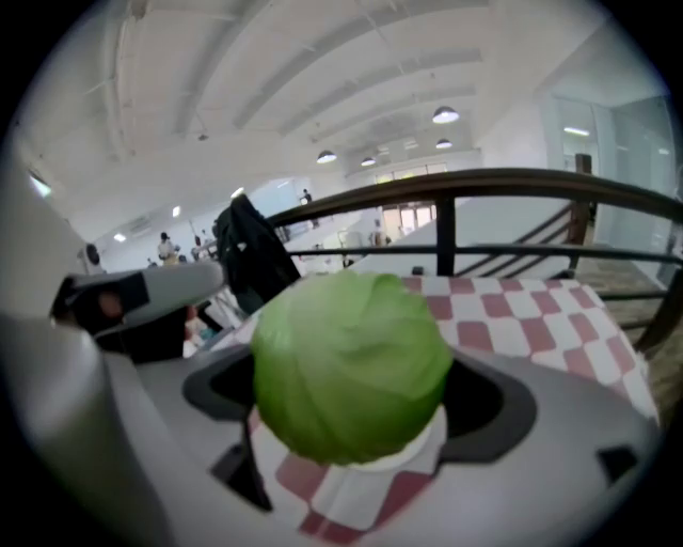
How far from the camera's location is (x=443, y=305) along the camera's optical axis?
330mm

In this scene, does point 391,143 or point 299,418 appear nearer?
point 299,418

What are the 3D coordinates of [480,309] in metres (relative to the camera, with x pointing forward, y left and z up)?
(0.284, -0.292, -0.084)

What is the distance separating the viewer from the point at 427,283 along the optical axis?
1.357 feet

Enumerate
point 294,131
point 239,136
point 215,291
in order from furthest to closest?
1. point 294,131
2. point 239,136
3. point 215,291

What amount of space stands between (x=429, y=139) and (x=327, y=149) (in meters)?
3.434

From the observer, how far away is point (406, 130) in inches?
154.45

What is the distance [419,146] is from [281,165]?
4.440 metres

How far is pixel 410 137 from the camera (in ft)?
13.366

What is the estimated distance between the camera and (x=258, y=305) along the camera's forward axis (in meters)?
0.742

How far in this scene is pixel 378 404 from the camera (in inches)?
2.36

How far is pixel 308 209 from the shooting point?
0.621 m

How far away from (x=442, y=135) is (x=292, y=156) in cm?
466.6

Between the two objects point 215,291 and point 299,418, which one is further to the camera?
point 215,291

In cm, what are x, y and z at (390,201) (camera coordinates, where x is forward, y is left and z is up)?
(45.7, -13.4, 20.9)

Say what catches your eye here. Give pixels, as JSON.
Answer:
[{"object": "cabbage", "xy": [349, 363]}]

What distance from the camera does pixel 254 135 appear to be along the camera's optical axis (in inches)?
119.43

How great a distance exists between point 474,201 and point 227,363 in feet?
6.695
